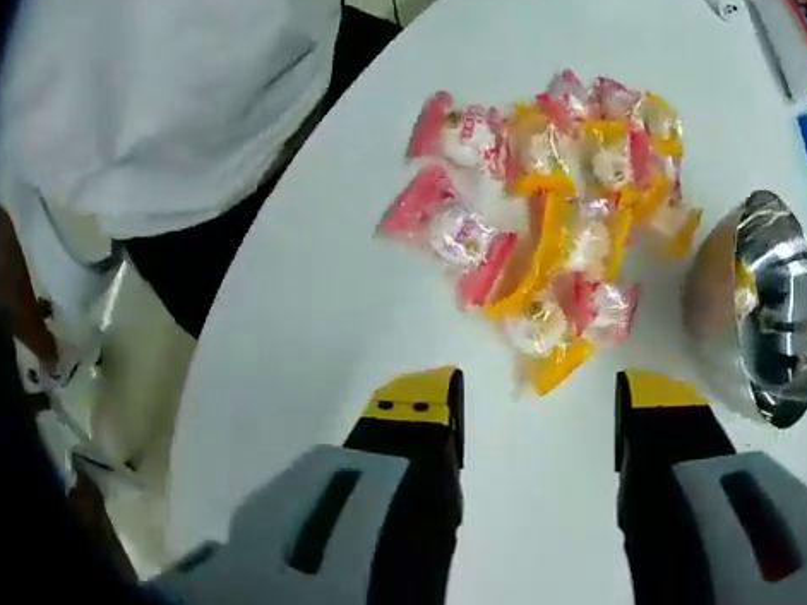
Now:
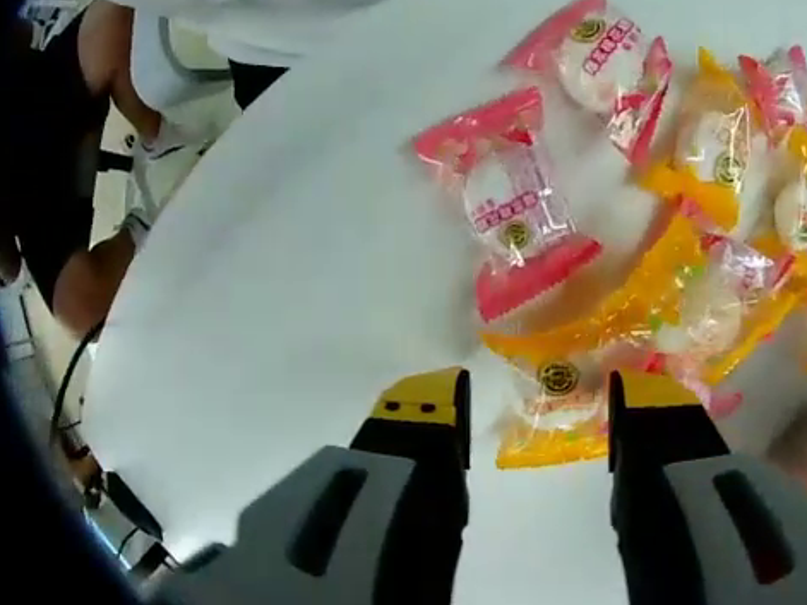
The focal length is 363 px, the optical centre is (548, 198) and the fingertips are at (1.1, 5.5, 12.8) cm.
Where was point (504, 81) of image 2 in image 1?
[411, 168]
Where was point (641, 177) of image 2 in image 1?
[512, 188]
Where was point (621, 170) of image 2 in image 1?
[500, 190]
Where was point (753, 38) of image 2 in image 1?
[538, 77]
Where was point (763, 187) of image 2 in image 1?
[581, 163]
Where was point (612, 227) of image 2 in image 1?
[512, 221]
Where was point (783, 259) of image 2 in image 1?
[613, 196]
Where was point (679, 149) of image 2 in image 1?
[526, 164]
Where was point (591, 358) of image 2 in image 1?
[546, 292]
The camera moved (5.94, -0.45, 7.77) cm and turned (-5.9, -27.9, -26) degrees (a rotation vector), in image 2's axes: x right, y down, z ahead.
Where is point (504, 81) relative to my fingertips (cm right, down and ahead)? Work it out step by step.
In image 1: (411, 168)
Lens distortion: small
Without the rotation = (411, 168) rotated by (5.9, 27.9, 26) degrees = (622, 116)
Shift in x = 622 − 504 = 118 px
Pixels from centre = 622 − 548 = 74 px
Depth = (focal length × move right − pixels from centre × move ahead) / shift = (363 × 5.94 − 74 × 7.77) / 118 = (2156.22 − 574.98) / 118 = 1581.24 / 118 = 13.4 cm
Right of the camera ≈ -1.7 cm
Down from the camera ≈ -4.5 cm
From the fingertips = (right, down, depth) − fingertips = (-1.7, -4.5, 13.4) − (1.1, 5.5, 12.8) = (-2.8, -10.0, 0.6) cm
Would closing now pinch that exact spot? no
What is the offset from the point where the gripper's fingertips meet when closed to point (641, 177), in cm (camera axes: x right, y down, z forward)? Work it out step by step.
In image 1: (512, 188)
Lens distortion: small
Without the rotation = (512, 188) rotated by (5.9, 27.9, 26) degrees = (709, 175)
Shift in x = 709 − 641 = 68 px
Pixels from centre = 709 − 548 = 161 px
Depth = (focal length × move right − pixels from centre × move ahead) / shift = (363 × 5.94 − 161 × 7.77) / 68 = (2156.22 − 1250.97) / 68 = 905.25 / 68 = 13.3 cm
Right of the camera = (x − centre x) × depth / focal length = (641 − 548) × 13.3 / 363 = 3.4 cm
Down from the camera = (y − centre y) × depth / focal length = (177 − 198) × 13.3 / 363 = -0.8 cm
From the fingertips = (right, down, depth) − fingertips = (3.4, -0.8, 13.3) − (1.1, 5.5, 12.8) = (2.3, -6.3, 0.5) cm
Would closing now pinch that exact spot? no
